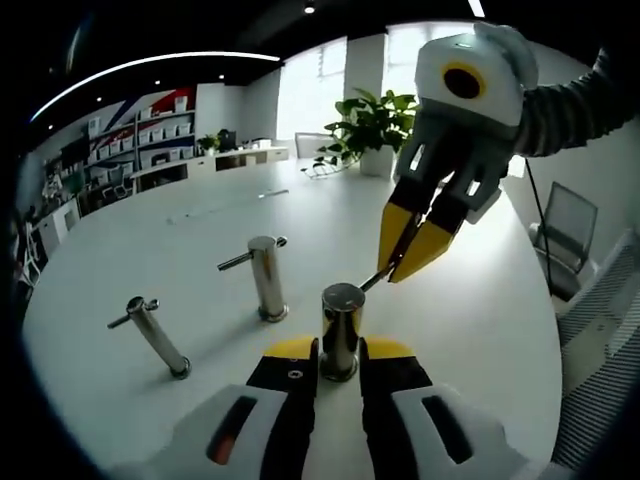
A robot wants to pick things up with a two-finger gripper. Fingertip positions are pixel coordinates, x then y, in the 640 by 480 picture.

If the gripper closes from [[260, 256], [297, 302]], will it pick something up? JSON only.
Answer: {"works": true}

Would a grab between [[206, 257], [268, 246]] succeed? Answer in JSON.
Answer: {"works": false, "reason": "misses"}

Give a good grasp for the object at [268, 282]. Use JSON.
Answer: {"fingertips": [[246, 275], [288, 284]]}

